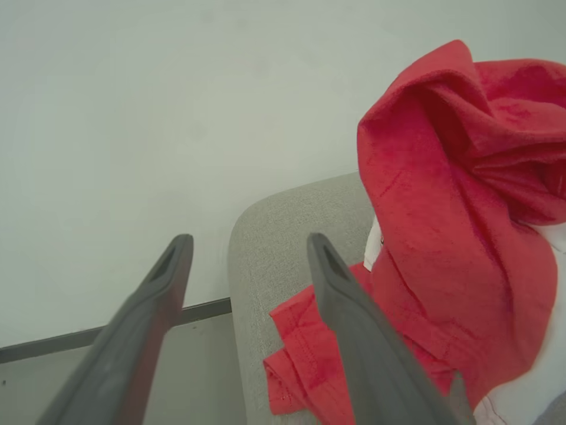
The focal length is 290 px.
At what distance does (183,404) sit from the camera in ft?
1.68

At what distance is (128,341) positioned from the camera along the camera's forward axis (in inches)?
2.47

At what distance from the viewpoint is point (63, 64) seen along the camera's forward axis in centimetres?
38.9

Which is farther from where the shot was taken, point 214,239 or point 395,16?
point 214,239

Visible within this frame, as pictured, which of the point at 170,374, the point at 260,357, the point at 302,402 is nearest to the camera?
the point at 302,402

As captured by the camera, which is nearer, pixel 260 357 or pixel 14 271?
pixel 260 357

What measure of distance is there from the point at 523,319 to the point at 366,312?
0.399 feet

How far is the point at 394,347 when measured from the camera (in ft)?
0.22

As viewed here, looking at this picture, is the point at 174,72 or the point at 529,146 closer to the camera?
the point at 529,146

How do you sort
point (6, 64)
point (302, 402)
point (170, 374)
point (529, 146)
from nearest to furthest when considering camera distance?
1. point (529, 146)
2. point (302, 402)
3. point (6, 64)
4. point (170, 374)

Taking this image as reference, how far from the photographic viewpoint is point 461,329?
18.2 centimetres

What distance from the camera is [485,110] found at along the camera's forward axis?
0.15 meters

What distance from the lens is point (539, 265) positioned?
0.14 metres

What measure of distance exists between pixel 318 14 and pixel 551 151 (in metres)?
0.39

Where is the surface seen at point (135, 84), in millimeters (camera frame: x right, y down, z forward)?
(-216, -189, 422)

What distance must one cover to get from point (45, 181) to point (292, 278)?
1.493 feet

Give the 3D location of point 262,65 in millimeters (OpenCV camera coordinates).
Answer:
(-30, -220, 446)

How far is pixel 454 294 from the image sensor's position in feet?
0.54

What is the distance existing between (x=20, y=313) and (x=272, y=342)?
2.158 feet

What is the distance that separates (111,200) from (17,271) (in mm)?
265

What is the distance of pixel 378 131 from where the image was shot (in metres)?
0.17

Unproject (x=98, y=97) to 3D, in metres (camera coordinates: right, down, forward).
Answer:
(-0.274, -0.171, 0.418)

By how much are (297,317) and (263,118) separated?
34.8 centimetres
